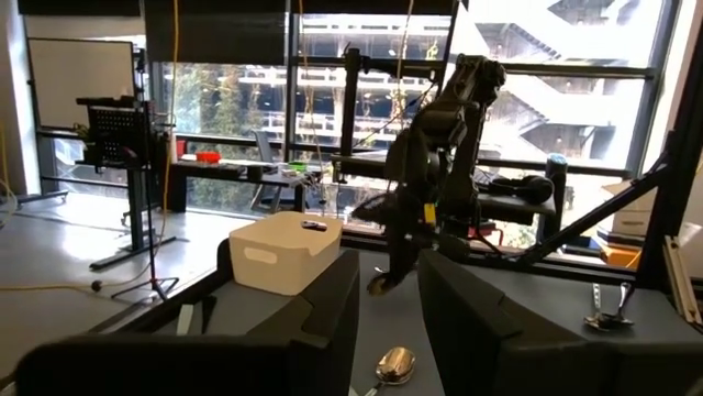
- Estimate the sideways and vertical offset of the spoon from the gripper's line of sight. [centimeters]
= 3.0 to the right, 23.8 down
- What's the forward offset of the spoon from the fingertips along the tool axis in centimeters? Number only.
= 19.7
